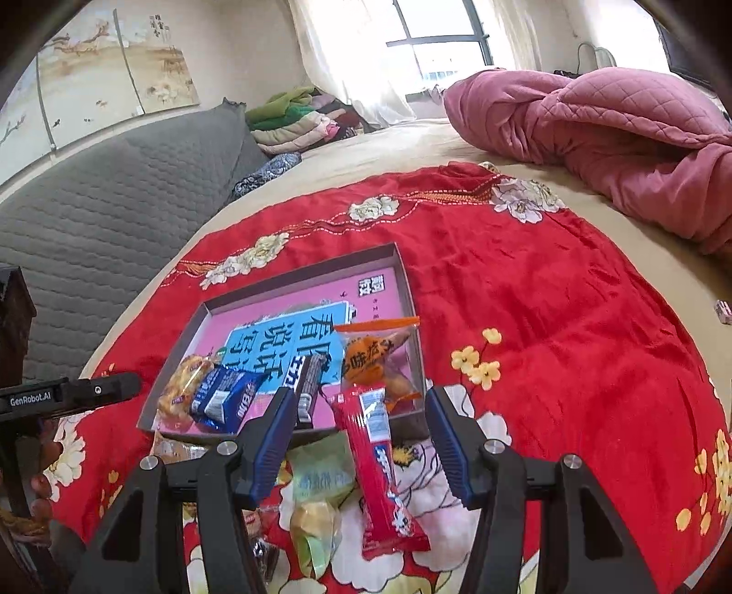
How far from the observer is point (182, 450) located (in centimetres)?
19.0

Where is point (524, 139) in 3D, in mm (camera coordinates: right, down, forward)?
(383, -428, 481)

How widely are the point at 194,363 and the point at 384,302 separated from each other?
22.1cm

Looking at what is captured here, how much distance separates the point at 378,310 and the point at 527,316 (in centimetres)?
14.8

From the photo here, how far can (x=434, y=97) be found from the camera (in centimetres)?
201.3

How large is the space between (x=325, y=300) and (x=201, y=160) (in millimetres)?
1224

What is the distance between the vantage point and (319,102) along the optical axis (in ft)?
5.634

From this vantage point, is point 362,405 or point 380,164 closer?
point 362,405

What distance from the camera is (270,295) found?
0.373m

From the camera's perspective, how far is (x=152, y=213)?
0.741 m

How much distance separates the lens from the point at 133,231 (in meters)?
0.657

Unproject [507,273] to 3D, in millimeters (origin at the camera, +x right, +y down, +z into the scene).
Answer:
(153, -49, 267)

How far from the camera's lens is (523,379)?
18.1 centimetres

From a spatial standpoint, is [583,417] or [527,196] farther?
[527,196]

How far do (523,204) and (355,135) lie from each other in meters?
1.732

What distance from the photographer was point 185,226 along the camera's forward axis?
89.4cm

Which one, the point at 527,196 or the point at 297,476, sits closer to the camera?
the point at 297,476

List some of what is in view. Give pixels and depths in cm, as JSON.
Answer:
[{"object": "red bar", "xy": [382, 462], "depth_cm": 13.8}]
